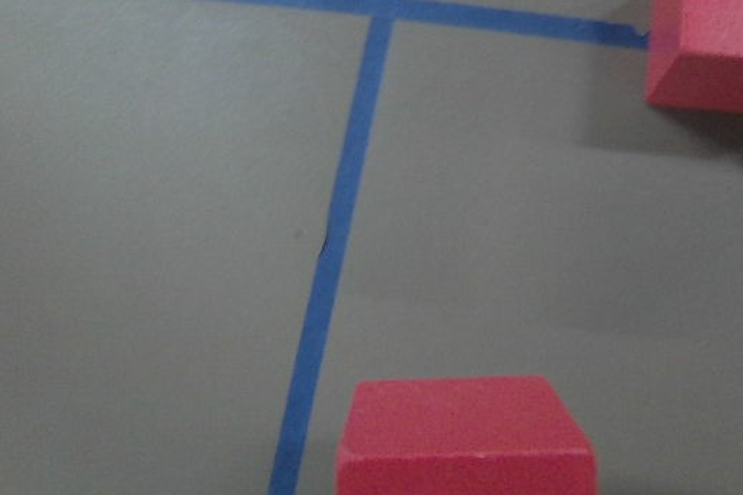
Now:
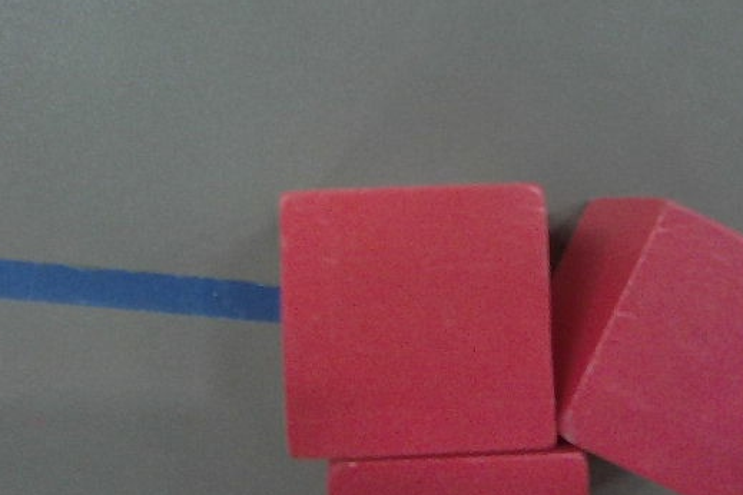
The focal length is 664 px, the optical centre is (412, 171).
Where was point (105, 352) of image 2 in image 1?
[508, 59]
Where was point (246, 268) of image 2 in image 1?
[602, 12]
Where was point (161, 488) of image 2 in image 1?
[540, 146]
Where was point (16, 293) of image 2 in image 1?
[454, 22]
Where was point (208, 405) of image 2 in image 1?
[574, 95]
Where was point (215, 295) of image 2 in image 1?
[581, 27]
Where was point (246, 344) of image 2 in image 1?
[601, 58]
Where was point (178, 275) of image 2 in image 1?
[557, 14]
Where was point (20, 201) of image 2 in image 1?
out of view
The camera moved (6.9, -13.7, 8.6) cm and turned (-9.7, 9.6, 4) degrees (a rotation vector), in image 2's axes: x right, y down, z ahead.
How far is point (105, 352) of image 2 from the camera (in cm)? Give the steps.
Match in image 1: (508, 59)
Lens distortion: small
With the camera's turn undone = (508, 59) rotated by (9.7, -9.6, -4) degrees = (385, -63)
Shift in y = -63 - 352 = -415 px
Pixels from centre = -63 - 171 = -234 px
Depth = (focal length * move down - pixels from centre * move ahead) / shift = (664 * (-13.7) - (-234) * 8.6) / (-415) = (-9096.8 - (-2012.4)) / (-415) = -7084.4 / (-415) = 17.1 cm
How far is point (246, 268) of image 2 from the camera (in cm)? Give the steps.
Match in image 1: (602, 12)
Lens distortion: small
With the camera's turn undone = (602, 12) rotated by (9.7, -9.6, -4) degrees = (478, -115)
Shift in y = -115 - 268 = -383 px
Pixels from centre = -115 - 171 = -286 px
Depth = (focal length * move down - pixels from centre * move ahead) / shift = (664 * (-13.7) - (-286) * 8.6) / (-383) = (-9096.8 - (-2459.6)) / (-383) = -6637.2 / (-383) = 17.3 cm
